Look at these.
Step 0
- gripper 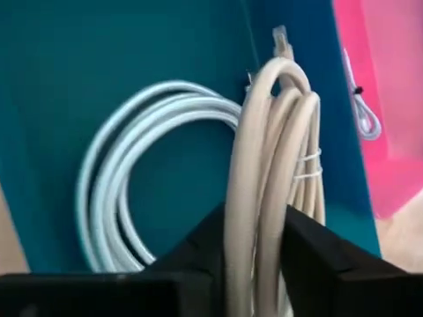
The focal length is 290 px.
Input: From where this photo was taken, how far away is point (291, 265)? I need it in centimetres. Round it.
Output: 8 centimetres.
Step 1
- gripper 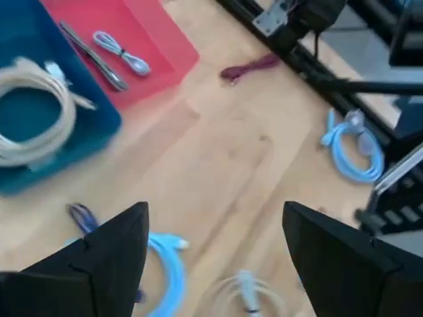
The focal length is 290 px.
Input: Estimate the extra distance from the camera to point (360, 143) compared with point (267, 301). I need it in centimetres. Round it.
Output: 23 centimetres.
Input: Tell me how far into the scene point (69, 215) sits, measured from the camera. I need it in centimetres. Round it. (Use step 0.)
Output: 15 centimetres.
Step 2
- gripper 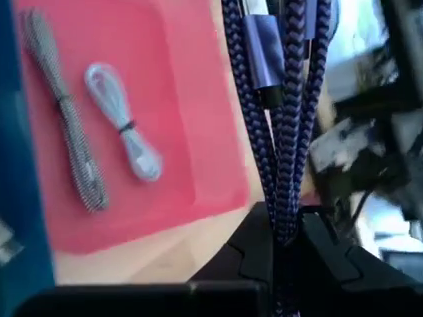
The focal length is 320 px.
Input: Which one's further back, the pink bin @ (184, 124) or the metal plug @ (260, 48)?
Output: The pink bin.
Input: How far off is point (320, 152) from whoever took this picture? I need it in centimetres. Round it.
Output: 54 centimetres.
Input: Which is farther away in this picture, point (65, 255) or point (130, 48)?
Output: Point (130, 48).
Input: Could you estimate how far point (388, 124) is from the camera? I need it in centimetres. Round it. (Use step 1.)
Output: 73 centimetres.
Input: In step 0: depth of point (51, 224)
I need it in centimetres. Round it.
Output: 14 centimetres.
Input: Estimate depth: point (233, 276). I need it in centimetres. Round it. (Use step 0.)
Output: 7 centimetres.
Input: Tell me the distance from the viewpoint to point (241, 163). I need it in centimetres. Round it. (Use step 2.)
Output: 34 centimetres.
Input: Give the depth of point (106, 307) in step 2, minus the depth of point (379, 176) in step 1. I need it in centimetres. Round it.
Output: -61 centimetres.
